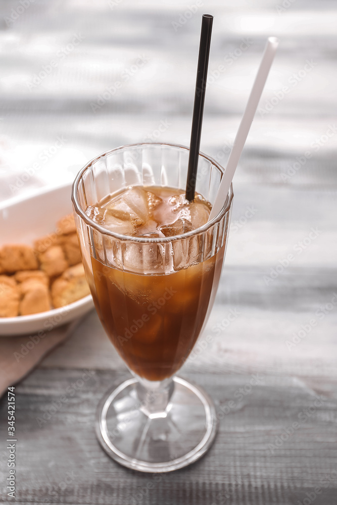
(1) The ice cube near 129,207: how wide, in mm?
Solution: about 25 mm
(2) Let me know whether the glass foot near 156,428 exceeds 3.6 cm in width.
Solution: yes
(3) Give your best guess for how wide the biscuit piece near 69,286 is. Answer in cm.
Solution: about 2.0 cm
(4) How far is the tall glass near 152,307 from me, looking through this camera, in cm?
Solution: about 40.6 cm
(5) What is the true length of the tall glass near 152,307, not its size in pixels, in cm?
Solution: about 18.3 cm
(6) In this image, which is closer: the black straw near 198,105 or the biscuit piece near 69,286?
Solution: the black straw
